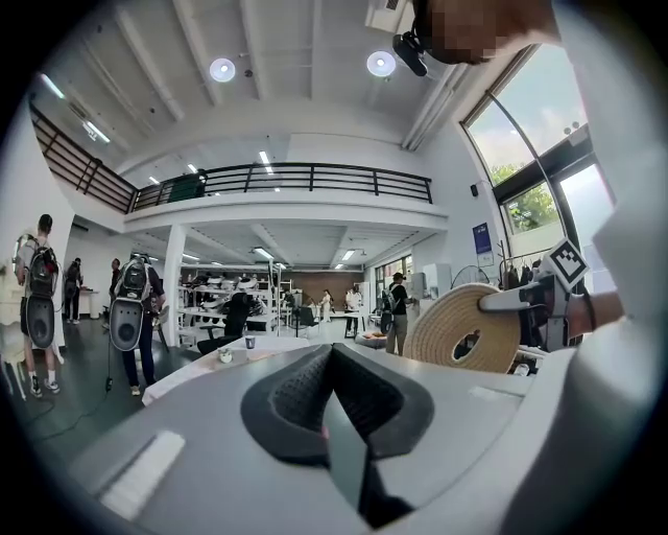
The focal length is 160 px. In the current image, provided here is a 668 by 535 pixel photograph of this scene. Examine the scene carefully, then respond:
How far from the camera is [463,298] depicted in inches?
8.04

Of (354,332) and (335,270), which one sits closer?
(354,332)

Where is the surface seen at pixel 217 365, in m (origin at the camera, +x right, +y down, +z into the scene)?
(-0.629, 0.532, 0.659)

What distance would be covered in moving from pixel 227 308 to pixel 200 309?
52.4 centimetres

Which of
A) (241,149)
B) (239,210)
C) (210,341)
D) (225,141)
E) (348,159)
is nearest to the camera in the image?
(210,341)

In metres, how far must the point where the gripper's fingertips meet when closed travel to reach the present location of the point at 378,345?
4.132

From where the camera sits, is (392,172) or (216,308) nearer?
(216,308)

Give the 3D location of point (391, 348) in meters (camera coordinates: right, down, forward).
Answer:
(1.223, 1.710, 2.996)

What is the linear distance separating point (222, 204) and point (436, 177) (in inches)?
173.60

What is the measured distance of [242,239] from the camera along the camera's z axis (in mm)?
4154

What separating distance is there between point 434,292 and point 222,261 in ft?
23.311

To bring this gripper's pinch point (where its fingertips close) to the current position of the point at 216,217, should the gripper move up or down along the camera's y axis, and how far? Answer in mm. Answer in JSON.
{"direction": "up", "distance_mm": 923}

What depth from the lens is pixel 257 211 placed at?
2.420 meters

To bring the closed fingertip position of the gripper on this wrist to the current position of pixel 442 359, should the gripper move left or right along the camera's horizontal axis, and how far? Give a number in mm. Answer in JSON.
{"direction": "right", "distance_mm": 154}

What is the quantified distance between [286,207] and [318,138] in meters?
2.199

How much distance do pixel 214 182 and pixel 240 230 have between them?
1276 millimetres

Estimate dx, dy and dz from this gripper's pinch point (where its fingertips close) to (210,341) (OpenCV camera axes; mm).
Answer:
(-1668, 943, 1580)

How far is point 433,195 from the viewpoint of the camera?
10.182 feet

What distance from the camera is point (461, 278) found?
7.701 ft

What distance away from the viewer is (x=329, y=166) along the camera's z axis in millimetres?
2842

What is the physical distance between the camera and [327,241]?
14.758 feet

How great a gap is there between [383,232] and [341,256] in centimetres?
173.6

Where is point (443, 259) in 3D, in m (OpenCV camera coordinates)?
(2.305, -0.160, 2.940)

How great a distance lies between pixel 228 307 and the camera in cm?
242.1

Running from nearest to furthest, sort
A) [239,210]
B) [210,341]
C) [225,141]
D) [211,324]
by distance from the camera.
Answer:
[210,341] < [239,210] < [211,324] < [225,141]

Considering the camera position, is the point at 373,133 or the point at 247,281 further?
the point at 373,133

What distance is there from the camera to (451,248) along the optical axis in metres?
2.689
